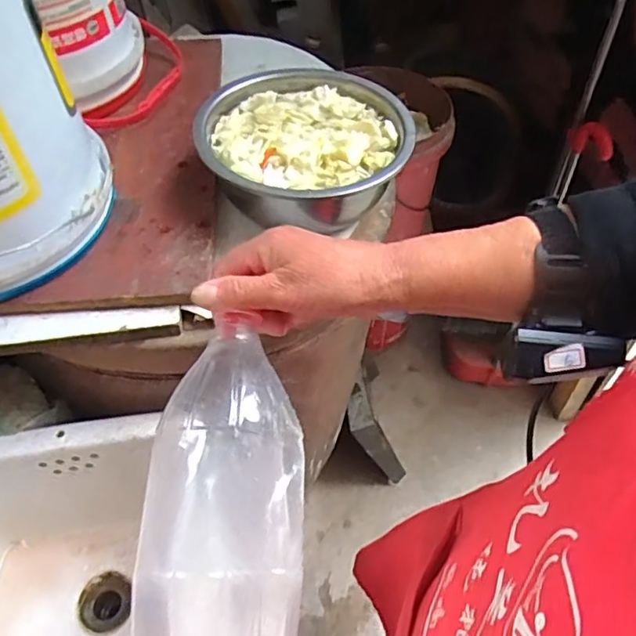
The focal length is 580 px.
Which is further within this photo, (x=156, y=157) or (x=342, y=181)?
(x=156, y=157)

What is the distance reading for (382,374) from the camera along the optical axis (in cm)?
141.7

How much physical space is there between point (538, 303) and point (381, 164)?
0.295 metres

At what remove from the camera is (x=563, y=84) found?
1.279 meters

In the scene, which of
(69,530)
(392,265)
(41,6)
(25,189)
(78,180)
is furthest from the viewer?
(69,530)

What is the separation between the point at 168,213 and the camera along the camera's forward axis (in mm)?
610

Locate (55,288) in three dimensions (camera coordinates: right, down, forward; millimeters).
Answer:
(-249, -28, 547)

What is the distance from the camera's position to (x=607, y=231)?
0.333m

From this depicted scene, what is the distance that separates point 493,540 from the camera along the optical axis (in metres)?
0.310

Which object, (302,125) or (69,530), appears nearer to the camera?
(302,125)

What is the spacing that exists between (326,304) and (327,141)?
0.299 metres

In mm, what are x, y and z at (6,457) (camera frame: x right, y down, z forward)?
(-326, 146, 604)

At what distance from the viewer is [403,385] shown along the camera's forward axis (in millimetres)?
1424

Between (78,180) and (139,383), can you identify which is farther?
(139,383)

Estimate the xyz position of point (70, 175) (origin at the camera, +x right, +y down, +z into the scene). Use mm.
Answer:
(-228, -132, 533)

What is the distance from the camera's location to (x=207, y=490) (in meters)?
0.314

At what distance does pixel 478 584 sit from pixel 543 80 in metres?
1.261

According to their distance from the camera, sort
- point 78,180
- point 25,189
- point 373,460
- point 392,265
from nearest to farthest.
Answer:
point 392,265, point 25,189, point 78,180, point 373,460

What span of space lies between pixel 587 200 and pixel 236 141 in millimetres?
370

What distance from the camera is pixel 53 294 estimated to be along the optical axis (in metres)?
0.543

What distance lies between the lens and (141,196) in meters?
0.624

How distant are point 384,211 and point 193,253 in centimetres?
23.4

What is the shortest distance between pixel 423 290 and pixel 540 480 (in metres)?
0.129
